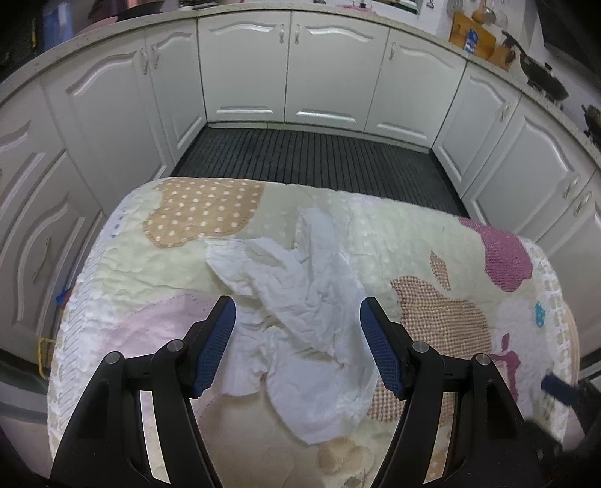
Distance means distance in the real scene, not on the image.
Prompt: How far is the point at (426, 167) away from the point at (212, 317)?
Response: 1414 millimeters

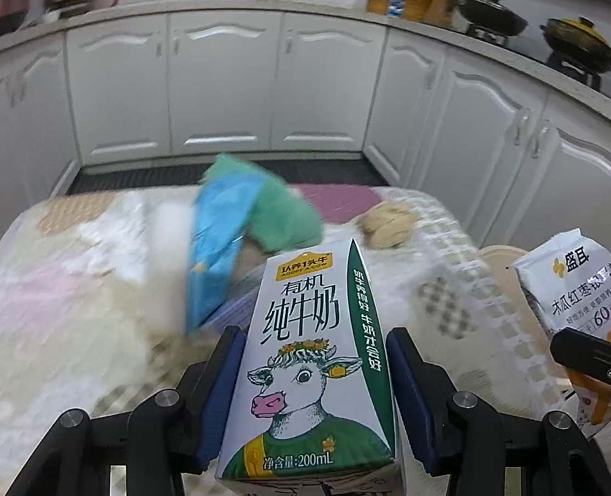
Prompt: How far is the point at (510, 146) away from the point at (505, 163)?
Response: 51 millimeters

